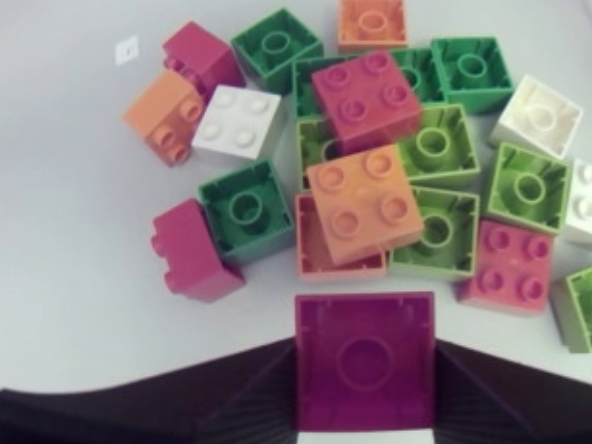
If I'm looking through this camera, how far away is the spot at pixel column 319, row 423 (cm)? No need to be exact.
Roughly 9cm from the viewpoint.
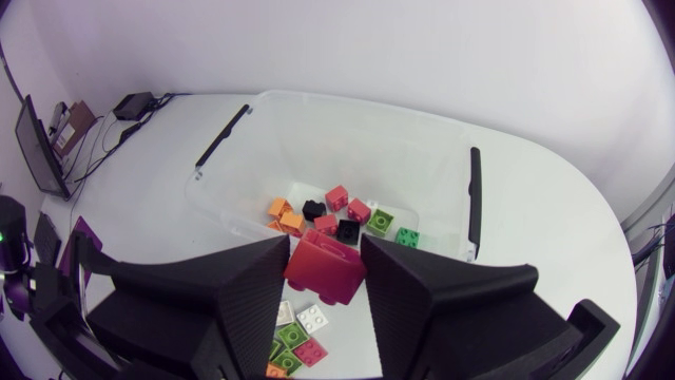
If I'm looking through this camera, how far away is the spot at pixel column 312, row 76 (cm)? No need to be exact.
Roughly 55cm from the viewpoint.
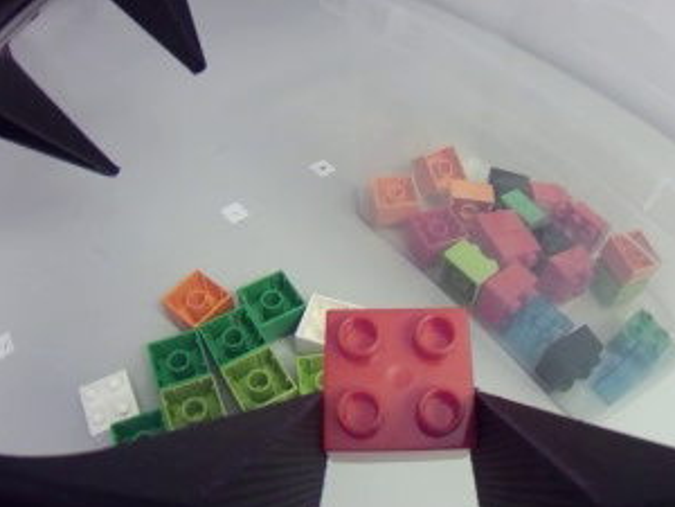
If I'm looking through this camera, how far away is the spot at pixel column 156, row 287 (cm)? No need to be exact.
Roughly 33cm from the viewpoint.
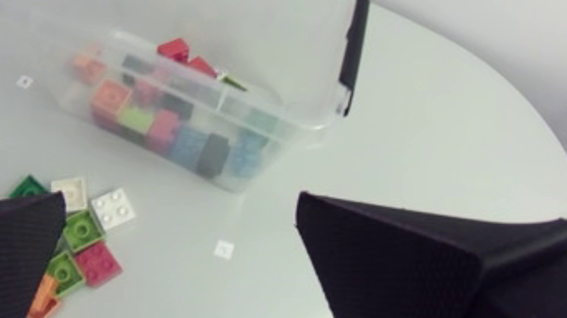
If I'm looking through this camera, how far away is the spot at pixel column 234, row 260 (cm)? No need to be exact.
Roughly 35cm from the viewpoint.
